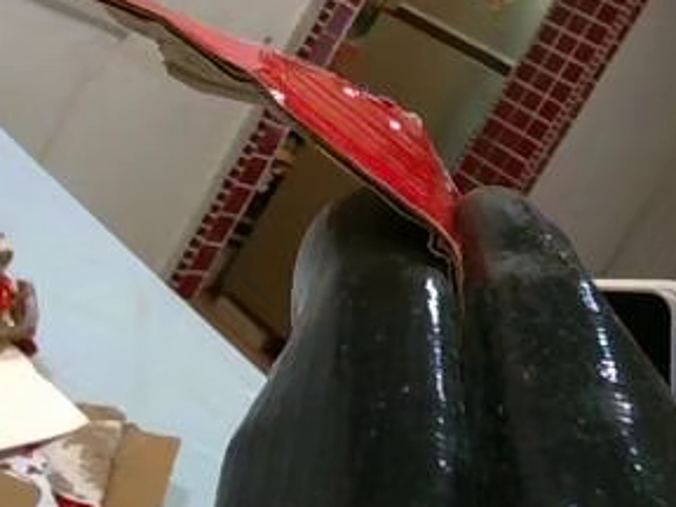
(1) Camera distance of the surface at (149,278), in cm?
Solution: 78.4 cm
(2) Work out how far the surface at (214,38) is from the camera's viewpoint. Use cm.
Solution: 8.4 cm
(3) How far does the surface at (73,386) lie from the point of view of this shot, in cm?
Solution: 54.8 cm
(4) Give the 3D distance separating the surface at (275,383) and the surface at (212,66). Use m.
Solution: 0.029 m
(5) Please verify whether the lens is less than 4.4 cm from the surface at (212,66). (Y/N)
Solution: N
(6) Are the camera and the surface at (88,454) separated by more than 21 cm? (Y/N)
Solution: Y
